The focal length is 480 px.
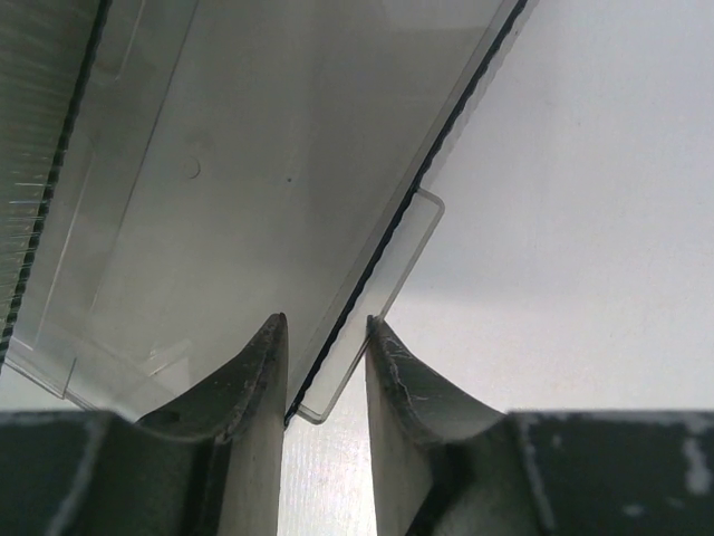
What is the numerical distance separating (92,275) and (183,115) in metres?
0.079

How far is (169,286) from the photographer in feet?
0.626

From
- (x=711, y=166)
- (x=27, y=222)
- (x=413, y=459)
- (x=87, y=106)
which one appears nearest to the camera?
(x=413, y=459)

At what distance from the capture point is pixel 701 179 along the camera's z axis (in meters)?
0.152

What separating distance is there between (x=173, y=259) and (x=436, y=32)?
12.8 centimetres

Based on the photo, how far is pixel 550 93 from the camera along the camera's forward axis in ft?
0.512

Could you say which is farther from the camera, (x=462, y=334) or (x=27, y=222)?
(x=462, y=334)

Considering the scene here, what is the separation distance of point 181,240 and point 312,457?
10.1cm

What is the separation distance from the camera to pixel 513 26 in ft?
0.509

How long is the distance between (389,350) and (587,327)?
3.43 inches

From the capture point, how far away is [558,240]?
0.533 ft

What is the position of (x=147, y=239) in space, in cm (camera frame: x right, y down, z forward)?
(-8.5, -1.2, 19.0)

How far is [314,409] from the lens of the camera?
0.187 meters

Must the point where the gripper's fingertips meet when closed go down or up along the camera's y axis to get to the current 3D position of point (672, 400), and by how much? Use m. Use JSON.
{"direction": "down", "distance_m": 0.026}

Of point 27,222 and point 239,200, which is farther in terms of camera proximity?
point 239,200

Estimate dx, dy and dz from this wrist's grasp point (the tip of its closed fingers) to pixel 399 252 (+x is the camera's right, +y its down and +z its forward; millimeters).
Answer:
(24, -24, 23)

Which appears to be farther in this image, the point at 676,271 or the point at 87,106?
the point at 87,106

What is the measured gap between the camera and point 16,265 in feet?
0.424

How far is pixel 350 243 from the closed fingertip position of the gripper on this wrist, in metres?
0.038

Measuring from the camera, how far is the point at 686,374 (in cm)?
16.1

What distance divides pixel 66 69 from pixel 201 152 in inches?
2.62

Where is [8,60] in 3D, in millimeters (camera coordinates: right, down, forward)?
(-75, -45, 99)

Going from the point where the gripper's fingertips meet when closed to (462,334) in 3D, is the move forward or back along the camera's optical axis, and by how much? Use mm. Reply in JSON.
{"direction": "forward", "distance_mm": 24}

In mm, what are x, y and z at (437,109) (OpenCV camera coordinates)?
(27, -53, 163)

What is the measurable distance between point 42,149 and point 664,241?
0.605 feet

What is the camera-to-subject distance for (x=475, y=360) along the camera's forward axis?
17.3 centimetres

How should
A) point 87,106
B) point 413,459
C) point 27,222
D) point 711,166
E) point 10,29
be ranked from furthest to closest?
point 87,106, point 711,166, point 27,222, point 10,29, point 413,459
